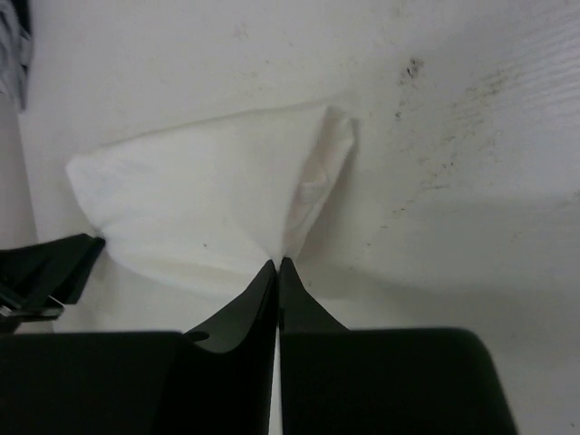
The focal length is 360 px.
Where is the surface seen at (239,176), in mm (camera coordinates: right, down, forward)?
(-32, -28, 222)

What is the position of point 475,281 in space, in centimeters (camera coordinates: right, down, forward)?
(7.2, 2.4, 13.8)

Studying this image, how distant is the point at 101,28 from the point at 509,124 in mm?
371

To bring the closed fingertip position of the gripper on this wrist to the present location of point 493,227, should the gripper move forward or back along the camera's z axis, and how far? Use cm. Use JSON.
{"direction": "back", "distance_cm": 1.8}

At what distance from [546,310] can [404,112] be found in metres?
0.09

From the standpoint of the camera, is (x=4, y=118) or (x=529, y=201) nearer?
(x=529, y=201)

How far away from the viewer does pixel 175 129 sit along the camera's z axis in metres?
0.27

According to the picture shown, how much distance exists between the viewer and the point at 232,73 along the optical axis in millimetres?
219

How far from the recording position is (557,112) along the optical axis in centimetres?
11.4

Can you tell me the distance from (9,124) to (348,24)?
0.76 metres

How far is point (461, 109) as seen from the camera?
0.437ft

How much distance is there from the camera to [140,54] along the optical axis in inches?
11.59

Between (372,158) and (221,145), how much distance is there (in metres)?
0.11

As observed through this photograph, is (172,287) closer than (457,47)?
No

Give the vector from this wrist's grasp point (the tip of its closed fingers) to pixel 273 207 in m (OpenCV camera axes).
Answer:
(-0.005, -0.027, 0.054)

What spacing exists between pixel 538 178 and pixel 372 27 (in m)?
0.09

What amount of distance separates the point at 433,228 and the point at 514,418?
0.255ft

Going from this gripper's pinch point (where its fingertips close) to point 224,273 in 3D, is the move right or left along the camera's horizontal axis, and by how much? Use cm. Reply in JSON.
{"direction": "left", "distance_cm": 4.2}

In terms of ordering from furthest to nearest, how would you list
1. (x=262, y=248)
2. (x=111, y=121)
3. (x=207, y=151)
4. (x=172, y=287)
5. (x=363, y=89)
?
(x=111, y=121), (x=172, y=287), (x=207, y=151), (x=262, y=248), (x=363, y=89)

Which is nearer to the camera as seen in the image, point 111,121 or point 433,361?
point 433,361

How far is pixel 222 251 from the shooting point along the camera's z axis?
0.807 ft

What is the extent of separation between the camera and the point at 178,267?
288 millimetres

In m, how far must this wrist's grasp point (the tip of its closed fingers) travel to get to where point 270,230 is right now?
0.06

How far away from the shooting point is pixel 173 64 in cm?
26.2

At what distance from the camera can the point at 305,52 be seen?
17.9cm

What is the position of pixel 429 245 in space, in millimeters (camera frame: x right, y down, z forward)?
(58, 10, 149)

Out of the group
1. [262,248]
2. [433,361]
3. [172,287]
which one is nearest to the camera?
[433,361]
